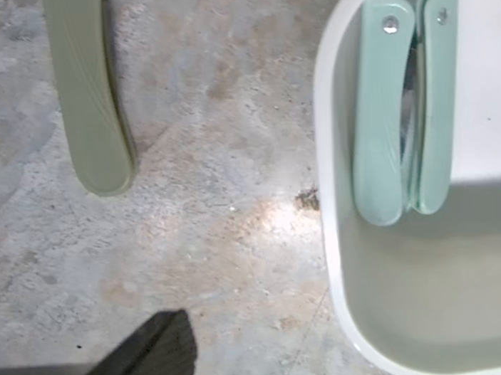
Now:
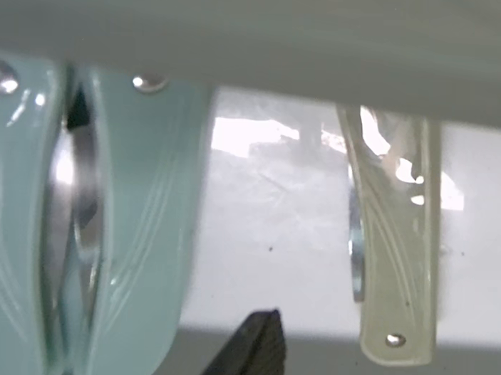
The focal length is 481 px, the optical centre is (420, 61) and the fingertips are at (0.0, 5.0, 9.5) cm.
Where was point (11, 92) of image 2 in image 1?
[394, 32]
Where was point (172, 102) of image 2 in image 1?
[448, 29]
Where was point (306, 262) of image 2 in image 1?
out of view
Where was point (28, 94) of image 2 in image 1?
[401, 31]
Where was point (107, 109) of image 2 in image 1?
[428, 35]
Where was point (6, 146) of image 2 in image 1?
[392, 58]
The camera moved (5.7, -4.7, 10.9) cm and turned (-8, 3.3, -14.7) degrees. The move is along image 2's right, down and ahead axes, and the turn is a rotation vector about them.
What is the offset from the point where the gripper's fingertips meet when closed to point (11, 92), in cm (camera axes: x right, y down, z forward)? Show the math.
Match in image 1: (394, 32)
Lens distortion: small
Corrected for the turn = (394, 32) rotated by (8, -3.3, 14.7) degrees = (383, -45)
Parallax in x = 383 - 11 = 372 px
Pixels from centre = 383 - 420 = -37 px
Depth = (focal length × move right - pixels from centre × move ahead) / parallax = (481 × 5.7 - (-37) × 10.9) / 372 = (2741.7 - (-403.3)) / 372 = 3145 / 372 = 8.5 cm
Right of the camera = (x - centre x) × depth / focal length = (11 - 420) × 8.5 / 481 = -7.2 cm
Down from the camera = (y - centre y) × depth / focal length = (92 - 61) × 8.5 / 481 = 0.5 cm
From the fingertips = (right, down, depth) - fingertips = (-7.2, 0.5, 8.5) - (0.0, 5.0, 9.5) = (-7.2, -4.5, -1.0) cm
If I closed now, would that point be between the fingertips? no
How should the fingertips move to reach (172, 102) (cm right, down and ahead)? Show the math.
Match in image 1: (448, 29)
Lens distortion: small
Corrected for the turn = (448, 29) rotated by (8, -3.3, 14.7) degrees = (437, -34)
Parallax in x = 437 - 172 = 265 px
Pixels from centre = 437 - 420 = 17 px
Depth = (focal length × move right - pixels from centre × move ahead) / parallax = (481 × 5.7 - 17 × 10.9) / 265 = (2741.7 - 185.3) / 265 = 2556.4 / 265 = 9.6 cm
Right of the camera = (x - centre x) × depth / focal length = (172 - 420) × 9.6 / 481 = -4.9 cm
Down from the camera = (y - centre y) × depth / focal length = (102 - 61) × 9.6 / 481 = 0.8 cm
From the fingertips = (right, down, depth) - fingertips = (-4.9, 0.8, 9.6) - (0.0, 5.0, 9.5) = (-4.9, -4.2, 0.1) cm
If I closed now, would that point be between the fingertips? no
